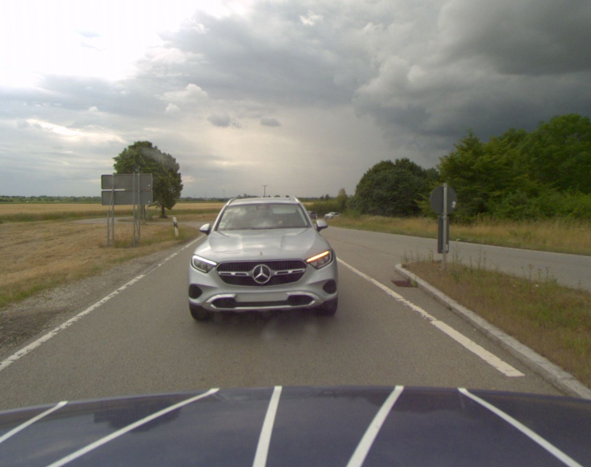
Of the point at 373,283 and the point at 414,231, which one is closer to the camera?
the point at 373,283

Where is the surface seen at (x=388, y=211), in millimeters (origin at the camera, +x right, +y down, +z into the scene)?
(10383, -2586, 41419)

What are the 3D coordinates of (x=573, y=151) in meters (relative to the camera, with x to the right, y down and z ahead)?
(18.37, -5.55, 24.44)

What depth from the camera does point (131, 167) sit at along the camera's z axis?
3453 cm

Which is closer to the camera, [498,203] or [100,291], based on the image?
[100,291]

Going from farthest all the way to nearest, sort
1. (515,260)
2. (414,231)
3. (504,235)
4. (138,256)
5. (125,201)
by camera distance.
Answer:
(414,231) > (504,235) > (125,201) > (138,256) > (515,260)

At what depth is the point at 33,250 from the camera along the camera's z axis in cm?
1375

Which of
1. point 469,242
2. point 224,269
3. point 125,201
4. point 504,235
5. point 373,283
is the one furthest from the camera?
point 504,235

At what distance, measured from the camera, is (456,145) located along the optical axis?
82.3ft

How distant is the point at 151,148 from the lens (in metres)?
37.1

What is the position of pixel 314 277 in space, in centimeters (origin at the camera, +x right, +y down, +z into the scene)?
(22, 53, 454)

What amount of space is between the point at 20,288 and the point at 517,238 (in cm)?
1748

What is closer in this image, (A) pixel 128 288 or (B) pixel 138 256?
(A) pixel 128 288

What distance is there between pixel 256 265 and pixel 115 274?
19.5 feet

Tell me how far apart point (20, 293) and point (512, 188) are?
25.4 metres

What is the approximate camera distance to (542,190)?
23.3 m

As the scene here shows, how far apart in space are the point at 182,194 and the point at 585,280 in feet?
137

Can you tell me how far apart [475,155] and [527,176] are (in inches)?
208

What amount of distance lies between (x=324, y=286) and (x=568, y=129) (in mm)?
28943

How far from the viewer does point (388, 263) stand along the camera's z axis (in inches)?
385

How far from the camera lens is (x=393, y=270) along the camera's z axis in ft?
28.6

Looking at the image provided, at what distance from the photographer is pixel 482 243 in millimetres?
14685

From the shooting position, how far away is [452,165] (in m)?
24.7
